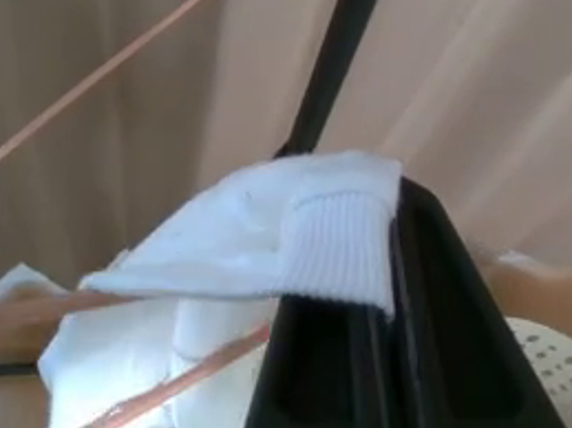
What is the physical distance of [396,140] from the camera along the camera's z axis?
2.845ft

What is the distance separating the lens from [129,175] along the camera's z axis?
1.01m

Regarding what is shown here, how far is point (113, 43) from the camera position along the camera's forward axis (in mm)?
757

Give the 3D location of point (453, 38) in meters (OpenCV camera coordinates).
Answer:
(0.161, -0.170, 0.682)

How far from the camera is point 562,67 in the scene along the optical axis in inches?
28.68

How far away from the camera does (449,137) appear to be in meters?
0.87

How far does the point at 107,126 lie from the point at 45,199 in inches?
5.61

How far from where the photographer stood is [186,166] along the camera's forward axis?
0.87 metres

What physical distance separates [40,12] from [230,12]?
0.657ft

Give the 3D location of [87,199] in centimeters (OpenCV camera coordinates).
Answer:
(-27.9, -2.0, 100.5)

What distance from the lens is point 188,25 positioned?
2.127 ft

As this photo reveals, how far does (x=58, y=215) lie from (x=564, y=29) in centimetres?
68.5

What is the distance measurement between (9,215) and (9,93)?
0.947ft

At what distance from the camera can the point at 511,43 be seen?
69.1cm

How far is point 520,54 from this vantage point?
70.7 cm

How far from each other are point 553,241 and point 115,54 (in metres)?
0.83

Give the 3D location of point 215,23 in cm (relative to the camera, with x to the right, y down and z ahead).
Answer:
(-6.2, -16.6, 62.1)
